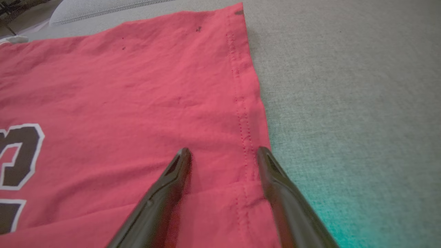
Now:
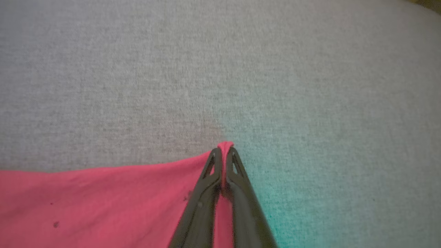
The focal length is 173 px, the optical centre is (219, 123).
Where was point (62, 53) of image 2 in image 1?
[133, 15]
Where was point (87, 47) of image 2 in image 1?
[146, 11]
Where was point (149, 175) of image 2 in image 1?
[177, 35]
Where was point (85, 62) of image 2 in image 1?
[145, 14]
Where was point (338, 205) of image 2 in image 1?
[308, 31]
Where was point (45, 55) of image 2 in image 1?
[123, 17]
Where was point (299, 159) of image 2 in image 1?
[274, 20]
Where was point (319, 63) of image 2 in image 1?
out of view
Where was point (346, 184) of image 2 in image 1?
[312, 23]
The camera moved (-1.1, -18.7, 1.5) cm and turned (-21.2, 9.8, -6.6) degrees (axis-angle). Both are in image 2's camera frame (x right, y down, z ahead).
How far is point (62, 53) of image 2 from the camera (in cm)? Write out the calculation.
Match in image 1: (133, 15)
Lens distortion: too large to triangulate
Depth by eye ~ 12.9 cm
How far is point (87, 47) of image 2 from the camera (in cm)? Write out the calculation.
Match in image 1: (146, 11)
Lens distortion: small
With the camera's turn undone = (146, 11) rotated by (21.2, -9.8, 6.6) degrees = (88, -160)
Disparity in y = -160 - 47 = -207 px
Pixels from centre = -160 - 123 = -283 px
Depth = (focal length * move down - pixels from centre * move ahead) / disparity = (173 * (-18.7) - (-283) * 1.5) / (-207) = (-3235.1 - (-424.5)) / (-207) = -2810.6 / (-207) = 13.6 cm
